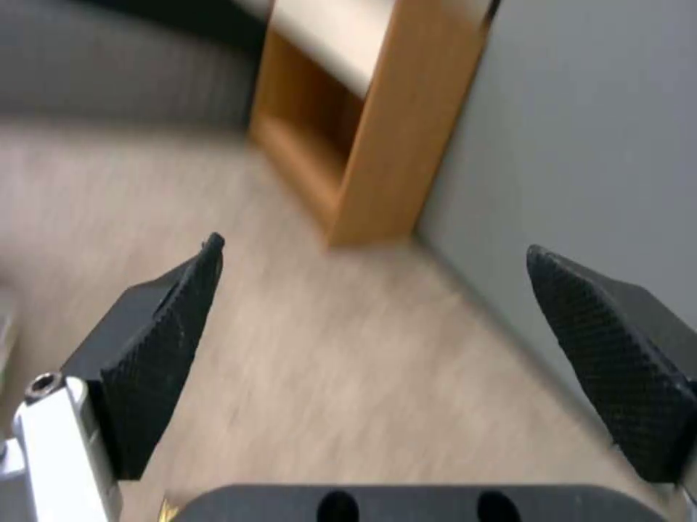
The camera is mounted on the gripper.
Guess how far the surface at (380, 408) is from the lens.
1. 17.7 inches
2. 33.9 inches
1
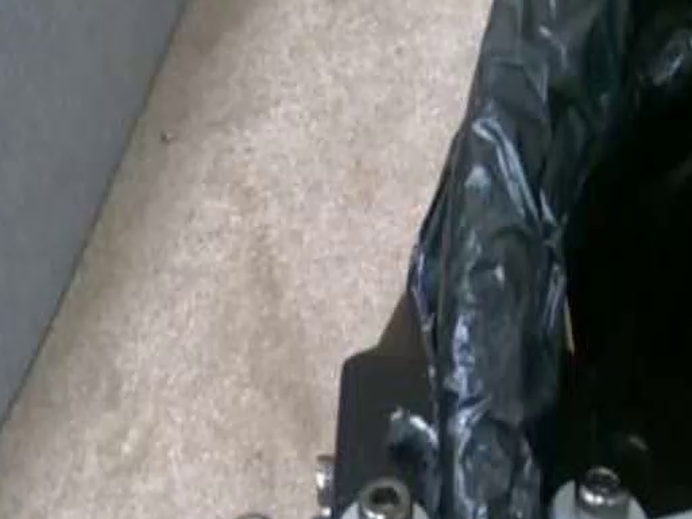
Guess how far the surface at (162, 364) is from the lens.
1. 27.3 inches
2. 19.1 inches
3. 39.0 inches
2
